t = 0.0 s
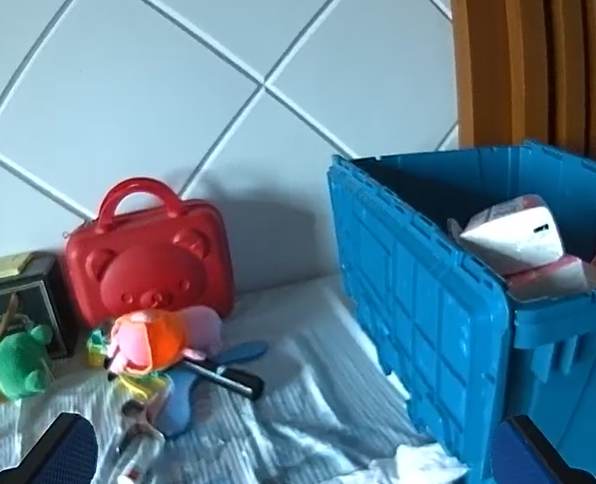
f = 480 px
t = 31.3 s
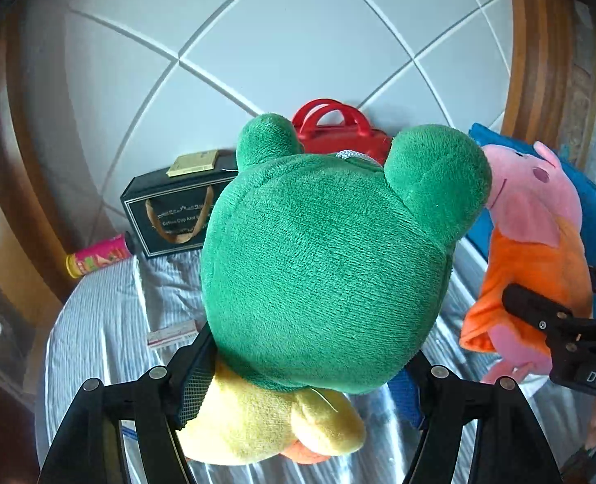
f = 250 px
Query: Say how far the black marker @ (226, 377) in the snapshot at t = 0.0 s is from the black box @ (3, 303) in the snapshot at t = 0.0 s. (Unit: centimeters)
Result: 44.3 cm
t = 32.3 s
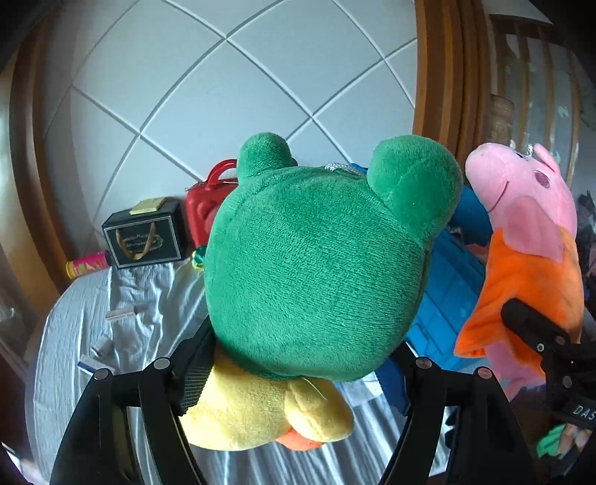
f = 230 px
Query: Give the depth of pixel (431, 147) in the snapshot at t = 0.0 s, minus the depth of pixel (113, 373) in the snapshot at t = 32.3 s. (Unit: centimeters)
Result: 75.2 cm
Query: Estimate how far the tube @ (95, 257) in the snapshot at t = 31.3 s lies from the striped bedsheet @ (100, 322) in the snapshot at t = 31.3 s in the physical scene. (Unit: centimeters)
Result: 17.9 cm
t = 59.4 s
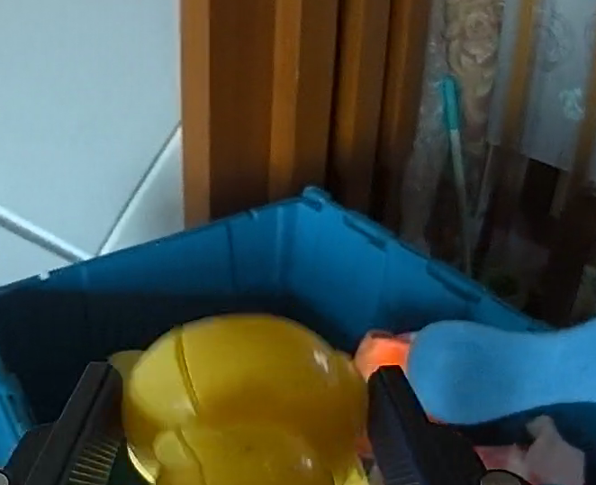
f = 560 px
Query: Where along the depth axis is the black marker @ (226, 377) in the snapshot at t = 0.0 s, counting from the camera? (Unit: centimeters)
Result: 68.6 cm
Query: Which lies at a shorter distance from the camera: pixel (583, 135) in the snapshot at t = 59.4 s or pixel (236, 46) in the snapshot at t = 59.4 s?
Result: pixel (236, 46) in the snapshot at t = 59.4 s
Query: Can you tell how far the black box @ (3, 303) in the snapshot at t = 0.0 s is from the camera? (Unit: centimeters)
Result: 75.2 cm
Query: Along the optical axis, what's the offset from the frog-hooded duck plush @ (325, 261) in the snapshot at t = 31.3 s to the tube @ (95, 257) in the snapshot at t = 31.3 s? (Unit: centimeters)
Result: 40.7 cm
